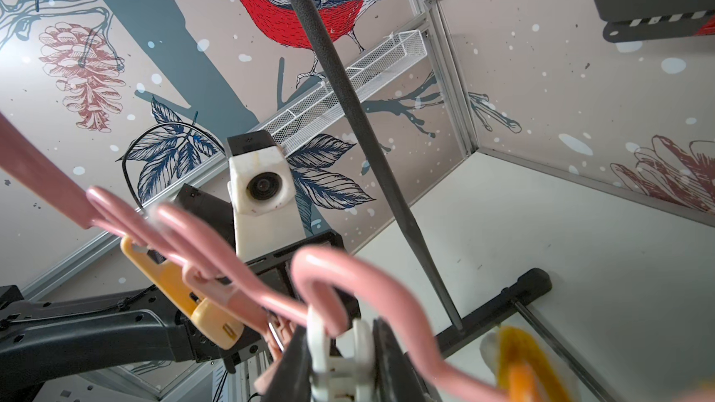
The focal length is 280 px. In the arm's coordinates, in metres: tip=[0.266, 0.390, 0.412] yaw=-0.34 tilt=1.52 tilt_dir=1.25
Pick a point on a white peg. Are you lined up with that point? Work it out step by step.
White peg: at (340, 371)
Going straight down, the gripper lands at: (342, 329)
Offset right in the picture ≈ 0.003 m
Offset up in the picture ≈ -0.016 m
Picture right, in the arm's axes = (cos(yaw), sin(yaw)) = (cos(-0.34), sin(-0.34)) = (0.943, -0.333)
Picture up, in the arm's axes = (-sin(yaw), cos(yaw)) = (0.333, 0.943)
Move = offset right × picture right + offset up × picture up = 0.003 × (0.943, -0.333) + (-0.016) × (0.333, 0.943) = (-0.002, -0.016) m
New position = tip + move = (0.266, 0.390) + (-0.002, -0.016) = (0.264, 0.374) m
Distance to move = √((-0.002)² + (-0.016)²) = 0.016 m
Lined up (within 0.02 m)? 0.016 < 0.02, so yes
